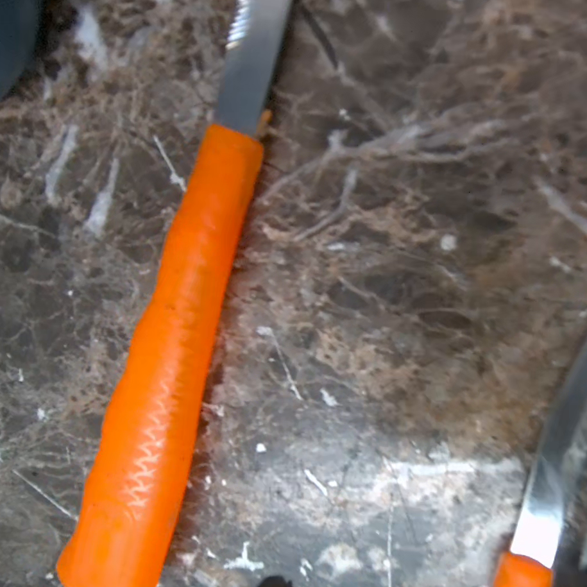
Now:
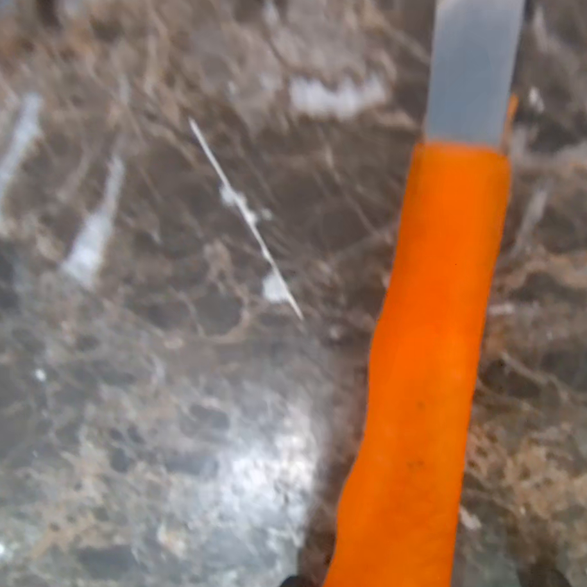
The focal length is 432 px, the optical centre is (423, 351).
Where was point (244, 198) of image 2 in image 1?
[182, 180]
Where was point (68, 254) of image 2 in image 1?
[88, 216]
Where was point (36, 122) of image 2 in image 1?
[74, 140]
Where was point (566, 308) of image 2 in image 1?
[376, 246]
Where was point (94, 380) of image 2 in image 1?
[100, 296]
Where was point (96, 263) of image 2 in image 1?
[102, 222]
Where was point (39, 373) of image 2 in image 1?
[69, 292]
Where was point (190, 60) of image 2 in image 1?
[154, 101]
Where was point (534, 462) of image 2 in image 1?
[368, 356]
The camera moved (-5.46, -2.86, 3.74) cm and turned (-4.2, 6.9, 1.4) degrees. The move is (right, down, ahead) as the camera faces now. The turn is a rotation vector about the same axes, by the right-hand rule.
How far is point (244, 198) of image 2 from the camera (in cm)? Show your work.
Same point in image 1: (182, 180)
Lens distortion: small, but non-square pixels can throw off triangulation
Depth: about 7.5 cm
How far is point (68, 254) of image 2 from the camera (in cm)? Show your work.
Same point in image 1: (88, 216)
Lens distortion: small, but non-square pixels can throw off triangulation
Depth: about 7.9 cm
